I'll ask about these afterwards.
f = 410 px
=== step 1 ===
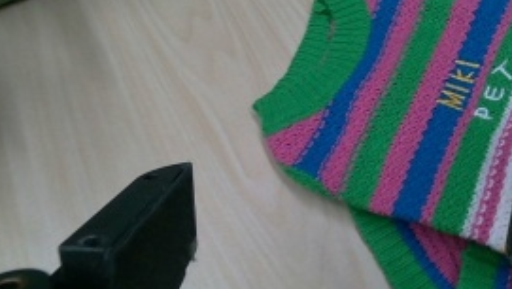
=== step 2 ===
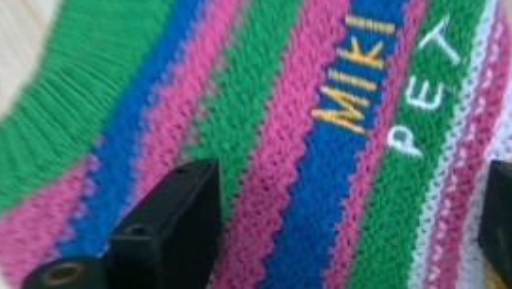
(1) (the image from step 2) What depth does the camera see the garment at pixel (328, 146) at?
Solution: Approximately 9.2 cm.
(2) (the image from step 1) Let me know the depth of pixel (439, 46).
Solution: Approximately 22.4 cm.
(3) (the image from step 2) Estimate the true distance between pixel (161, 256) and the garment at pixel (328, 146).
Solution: Approximately 4.5 cm.
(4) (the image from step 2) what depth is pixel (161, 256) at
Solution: Approximately 6.3 cm.
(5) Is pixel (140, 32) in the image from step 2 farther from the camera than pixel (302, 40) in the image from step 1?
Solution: No.
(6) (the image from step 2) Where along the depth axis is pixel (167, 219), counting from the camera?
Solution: Approximately 6.8 cm.
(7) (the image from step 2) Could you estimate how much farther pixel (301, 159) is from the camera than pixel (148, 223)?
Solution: Approximately 2.2 cm.
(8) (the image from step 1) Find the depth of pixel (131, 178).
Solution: Approximately 24.8 cm.
